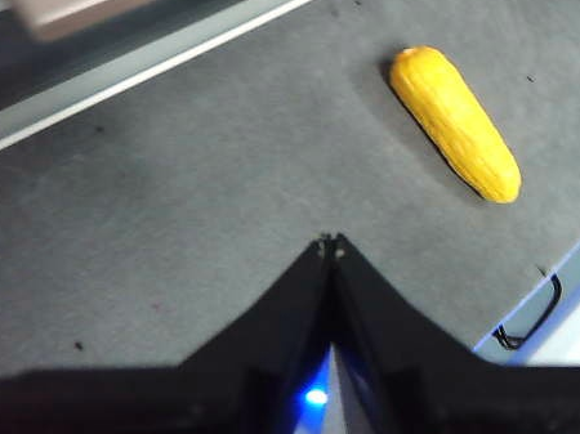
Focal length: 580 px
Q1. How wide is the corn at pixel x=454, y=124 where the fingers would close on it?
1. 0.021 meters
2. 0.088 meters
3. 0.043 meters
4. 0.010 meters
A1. 3

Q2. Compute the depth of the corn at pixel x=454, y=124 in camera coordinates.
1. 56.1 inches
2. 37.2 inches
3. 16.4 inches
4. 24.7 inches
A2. 3

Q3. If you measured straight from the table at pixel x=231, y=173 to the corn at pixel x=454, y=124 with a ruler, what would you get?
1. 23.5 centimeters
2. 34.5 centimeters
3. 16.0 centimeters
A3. 3

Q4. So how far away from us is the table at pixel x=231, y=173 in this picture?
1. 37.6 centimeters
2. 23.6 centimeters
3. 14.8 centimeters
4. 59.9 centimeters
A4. 1

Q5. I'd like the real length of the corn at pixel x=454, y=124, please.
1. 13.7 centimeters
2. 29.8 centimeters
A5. 1

